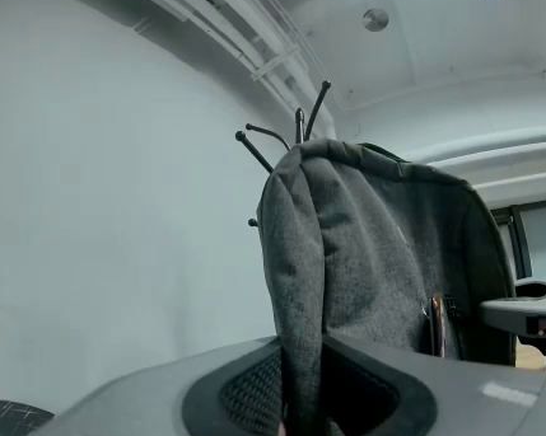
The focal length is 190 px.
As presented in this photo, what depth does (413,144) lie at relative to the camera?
55.81 inches

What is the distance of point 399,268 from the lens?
124mm

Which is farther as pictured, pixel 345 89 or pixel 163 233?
pixel 345 89

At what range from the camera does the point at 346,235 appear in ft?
0.39

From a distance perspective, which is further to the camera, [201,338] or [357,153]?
[201,338]

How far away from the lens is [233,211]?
1.25 m

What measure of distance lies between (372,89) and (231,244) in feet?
7.36

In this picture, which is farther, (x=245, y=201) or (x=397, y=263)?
(x=245, y=201)

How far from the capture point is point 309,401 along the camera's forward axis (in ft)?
0.23

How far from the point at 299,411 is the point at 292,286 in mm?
66

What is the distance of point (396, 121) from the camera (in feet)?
5.23

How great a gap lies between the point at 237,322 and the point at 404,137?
2033 millimetres

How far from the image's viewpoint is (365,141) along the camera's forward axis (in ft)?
5.65

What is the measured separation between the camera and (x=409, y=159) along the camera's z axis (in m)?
1.08

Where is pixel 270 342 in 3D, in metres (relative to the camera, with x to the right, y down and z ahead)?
(-0.003, 0.064, 0.087)

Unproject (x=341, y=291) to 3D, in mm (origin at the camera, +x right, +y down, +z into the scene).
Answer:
(41, 44, 104)

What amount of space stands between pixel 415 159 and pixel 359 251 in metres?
1.36

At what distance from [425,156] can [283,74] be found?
131.2 centimetres

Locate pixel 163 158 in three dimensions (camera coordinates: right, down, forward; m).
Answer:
(-0.572, -0.317, 0.955)

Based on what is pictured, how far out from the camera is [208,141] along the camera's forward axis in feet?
3.94

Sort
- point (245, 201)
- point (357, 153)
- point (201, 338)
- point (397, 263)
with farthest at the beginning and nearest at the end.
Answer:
point (245, 201) > point (201, 338) > point (357, 153) > point (397, 263)

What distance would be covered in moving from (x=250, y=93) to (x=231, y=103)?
0.34m

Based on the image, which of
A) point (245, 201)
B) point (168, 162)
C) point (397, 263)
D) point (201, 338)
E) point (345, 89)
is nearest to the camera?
point (397, 263)
